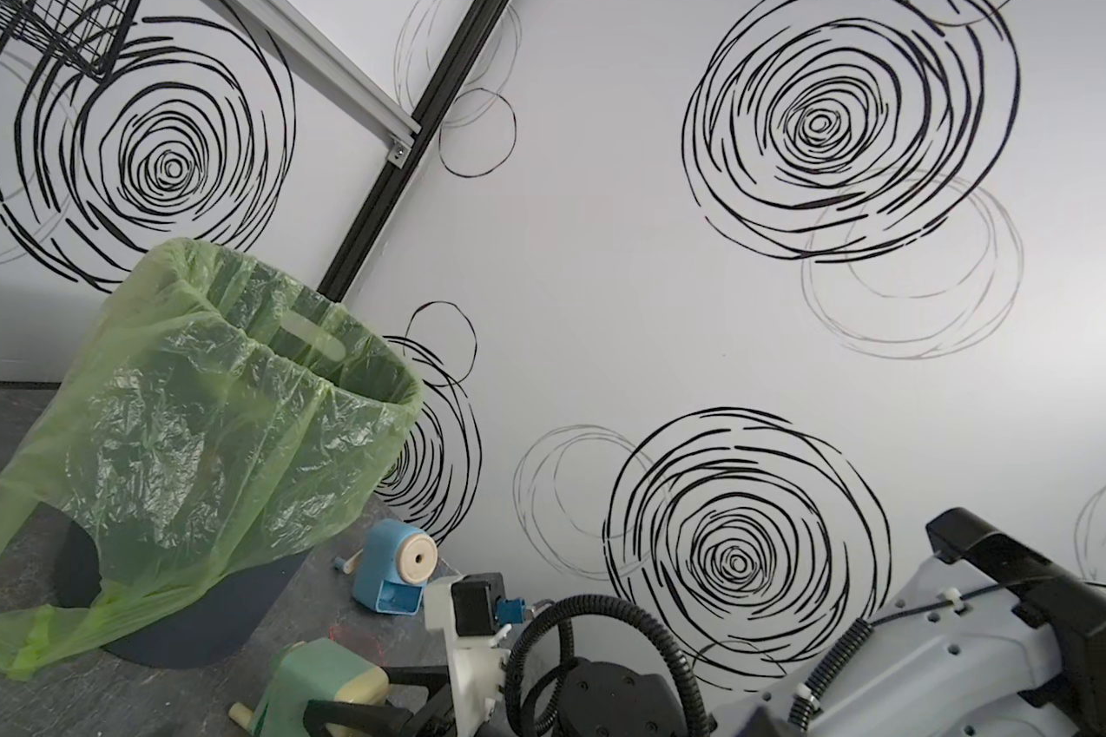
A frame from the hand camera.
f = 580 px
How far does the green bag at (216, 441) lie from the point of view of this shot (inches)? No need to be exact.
It's 13 inches away.
